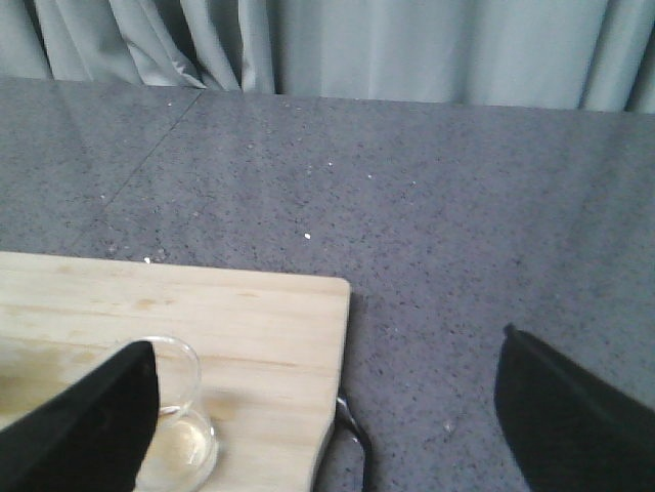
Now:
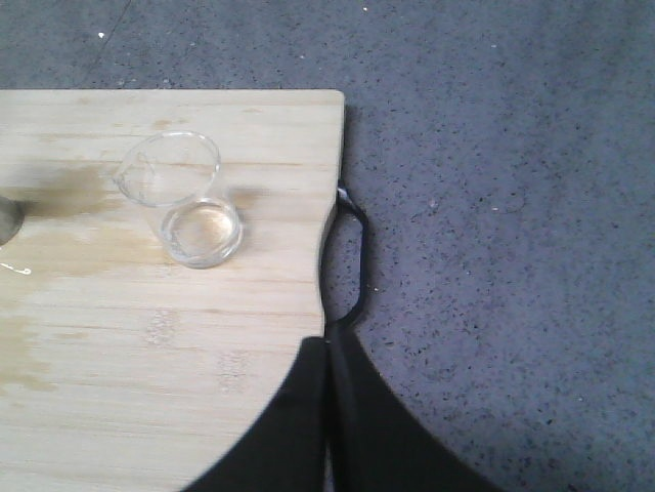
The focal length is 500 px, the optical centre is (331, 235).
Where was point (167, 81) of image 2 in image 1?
[162, 251]
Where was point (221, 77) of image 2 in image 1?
[220, 251]
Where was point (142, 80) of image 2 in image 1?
[136, 248]
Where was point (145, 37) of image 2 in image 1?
[148, 203]
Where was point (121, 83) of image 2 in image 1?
[112, 249]
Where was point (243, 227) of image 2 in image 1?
[218, 446]
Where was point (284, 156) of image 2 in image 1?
[277, 352]
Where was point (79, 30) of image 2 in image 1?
[81, 190]
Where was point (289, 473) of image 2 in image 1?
on the gripper
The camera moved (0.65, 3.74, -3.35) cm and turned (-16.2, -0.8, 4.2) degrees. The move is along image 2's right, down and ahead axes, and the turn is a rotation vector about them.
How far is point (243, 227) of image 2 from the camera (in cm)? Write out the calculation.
Match in image 1: (218, 446)
Lens distortion: small
Corrected for the turn = (218, 446) rotated by (16.2, 0.8, -4.2) degrees = (243, 300)
Disparity in y = 300 - 227 = 73 px
Pixels from centre = 300 - 235 = 65 px
Depth = (focal length · move down - pixels from centre · move ahead) / disparity = (500 · 3.74 - 65 · (-3.35)) / 73 = (1870 - (-217.75)) / 73 = 2087.75 / 73 = 28.6 cm
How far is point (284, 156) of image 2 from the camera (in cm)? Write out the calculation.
Match in image 1: (277, 352)
Lens distortion: small
Corrected for the turn = (277, 352) rotated by (16.2, 0.8, -4.2) degrees = (289, 212)
Disparity in y = 212 - 156 = 56 px
Pixels from centre = 212 - 235 = -23 px
Depth = (focal length · move down - pixels from centre · move ahead) / disparity = (500 · 3.74 - (-23) · (-3.35)) / 56 = (1870 - 77.05) / 56 = 1792.95 / 56 = 32.0 cm
